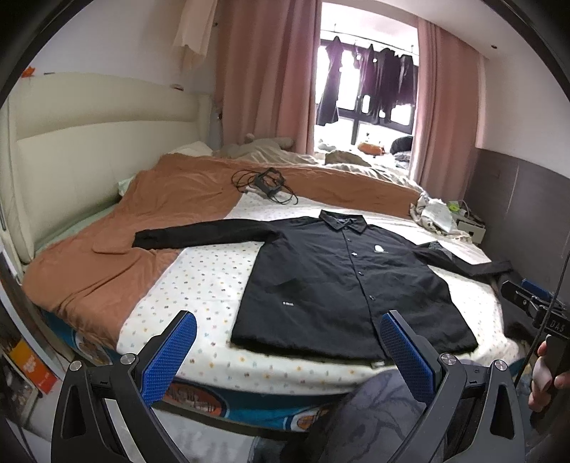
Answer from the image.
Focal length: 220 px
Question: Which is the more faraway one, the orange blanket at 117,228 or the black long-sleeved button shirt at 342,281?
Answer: orange blanket

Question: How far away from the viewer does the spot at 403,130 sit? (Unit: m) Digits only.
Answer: 2.222

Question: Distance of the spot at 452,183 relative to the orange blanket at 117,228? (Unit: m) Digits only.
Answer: 2.457

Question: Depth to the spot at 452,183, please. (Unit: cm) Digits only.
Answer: 160.4

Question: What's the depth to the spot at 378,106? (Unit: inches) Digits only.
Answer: 72.0

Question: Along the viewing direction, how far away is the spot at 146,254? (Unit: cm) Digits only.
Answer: 46.0

